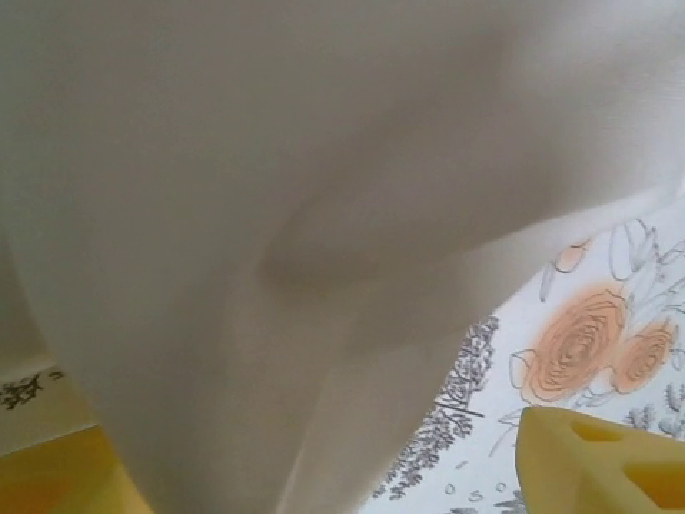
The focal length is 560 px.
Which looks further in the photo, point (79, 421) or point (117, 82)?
point (79, 421)

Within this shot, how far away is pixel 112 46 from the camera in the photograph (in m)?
0.071

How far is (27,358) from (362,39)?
7.0cm

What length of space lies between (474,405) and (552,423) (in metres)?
0.069

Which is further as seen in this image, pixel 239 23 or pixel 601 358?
pixel 601 358

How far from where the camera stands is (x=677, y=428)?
0.232 metres

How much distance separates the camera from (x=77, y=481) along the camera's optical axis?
7.0 cm

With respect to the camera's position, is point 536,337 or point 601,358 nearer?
point 536,337

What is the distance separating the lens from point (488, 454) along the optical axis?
0.168 metres

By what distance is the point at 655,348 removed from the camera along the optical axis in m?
0.186

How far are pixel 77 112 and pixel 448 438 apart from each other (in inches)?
4.88

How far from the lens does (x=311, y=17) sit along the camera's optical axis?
0.077m

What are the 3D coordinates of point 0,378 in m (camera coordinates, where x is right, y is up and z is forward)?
(-0.052, -0.019, 0.085)

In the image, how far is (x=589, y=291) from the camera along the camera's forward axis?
15.1cm

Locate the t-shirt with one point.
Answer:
(305, 245)

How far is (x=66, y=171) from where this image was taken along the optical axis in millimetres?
71

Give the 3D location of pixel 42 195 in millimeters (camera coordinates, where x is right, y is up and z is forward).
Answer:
(-39, 8, 71)
